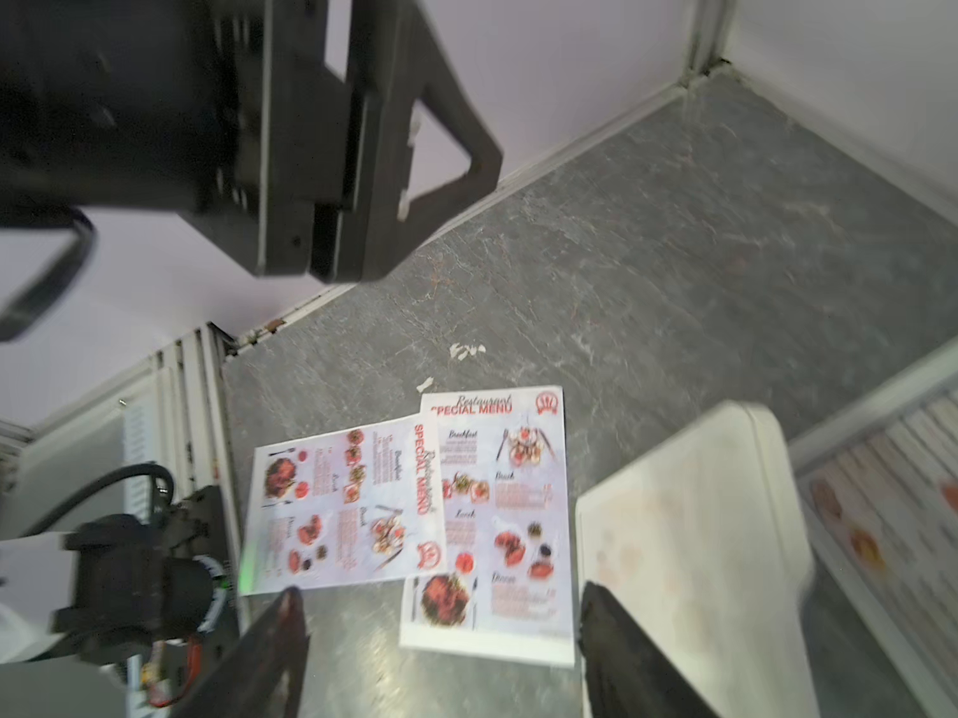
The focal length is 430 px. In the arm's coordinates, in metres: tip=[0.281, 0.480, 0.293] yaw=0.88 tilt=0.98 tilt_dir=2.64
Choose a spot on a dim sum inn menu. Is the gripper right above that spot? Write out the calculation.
Dim sum inn menu: pixel (494, 608)
Going straight down, the gripper lands at: (540, 619)
Error right in the image ≈ -0.035 m
Error up in the image ≈ 0.006 m
Image right, in the arm's axes = (cos(yaw), sin(yaw)) = (cos(0.88), sin(0.88)) = (0.637, 0.771)
Image up, in the arm's axes = (-sin(yaw), cos(yaw)) = (-0.771, 0.637)
Move = error right × image right + error up × image up = -0.035 × (0.637, 0.771) + 0.006 × (-0.771, 0.637) = (-0.027, -0.023) m
Target = tip + move = (0.281, 0.480) + (-0.027, -0.023) = (0.254, 0.457) m
Length of the move = √((-0.027)² + (-0.023)²) = 0.035 m
Lined up (within 0.02 m)? 0.035 ≥ 0.02, so no
